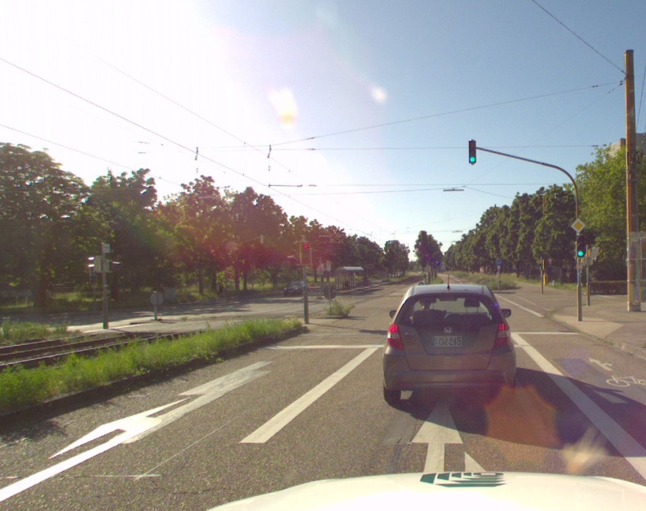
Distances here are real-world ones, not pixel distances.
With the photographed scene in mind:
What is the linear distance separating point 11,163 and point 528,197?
197ft

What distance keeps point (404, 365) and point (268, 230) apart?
66643mm

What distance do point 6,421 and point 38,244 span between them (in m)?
40.1

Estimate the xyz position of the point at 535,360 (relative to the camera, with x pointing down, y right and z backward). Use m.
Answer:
(1.98, 4.07, -9.02)

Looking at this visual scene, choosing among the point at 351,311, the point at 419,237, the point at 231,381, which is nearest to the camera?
the point at 231,381

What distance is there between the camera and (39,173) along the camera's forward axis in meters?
49.7

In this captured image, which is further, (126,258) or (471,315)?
(126,258)

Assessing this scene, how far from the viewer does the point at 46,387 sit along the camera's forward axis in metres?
7.20

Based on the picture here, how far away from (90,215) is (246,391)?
4707 centimetres

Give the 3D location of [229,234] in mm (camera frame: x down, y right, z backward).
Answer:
(-2226, -9570, -62545)

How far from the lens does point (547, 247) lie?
51.4 meters

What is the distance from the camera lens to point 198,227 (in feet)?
195

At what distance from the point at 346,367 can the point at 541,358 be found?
381 cm

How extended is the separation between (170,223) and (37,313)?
18.7 meters

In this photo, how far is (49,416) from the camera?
22.9 ft

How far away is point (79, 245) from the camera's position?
1816 inches

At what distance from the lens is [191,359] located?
1047cm

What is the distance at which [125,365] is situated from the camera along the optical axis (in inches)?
352

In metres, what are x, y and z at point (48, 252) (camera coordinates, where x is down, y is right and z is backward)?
(-0.05, -19.10, -44.01)

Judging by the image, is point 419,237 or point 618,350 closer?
point 618,350

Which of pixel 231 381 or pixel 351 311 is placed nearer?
pixel 231 381

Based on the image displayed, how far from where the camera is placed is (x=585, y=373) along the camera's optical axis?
7481mm

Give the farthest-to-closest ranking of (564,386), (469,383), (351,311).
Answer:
(351,311) → (564,386) → (469,383)
